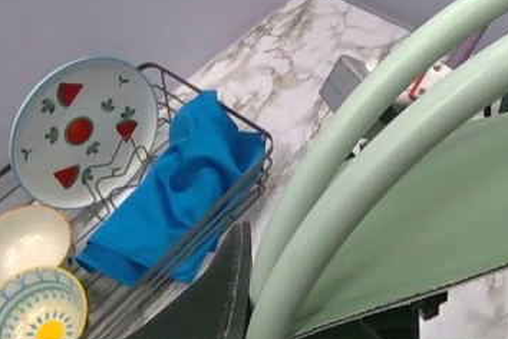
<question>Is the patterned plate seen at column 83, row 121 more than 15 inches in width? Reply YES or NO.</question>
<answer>NO.</answer>
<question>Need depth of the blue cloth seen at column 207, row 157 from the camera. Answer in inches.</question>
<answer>Its depth is about 26.2 inches.</answer>
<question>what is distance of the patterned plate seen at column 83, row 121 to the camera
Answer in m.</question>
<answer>It's 0.707 metres away.</answer>
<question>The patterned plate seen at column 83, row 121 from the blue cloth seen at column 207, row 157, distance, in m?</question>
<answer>It's about 0.174 metres.</answer>
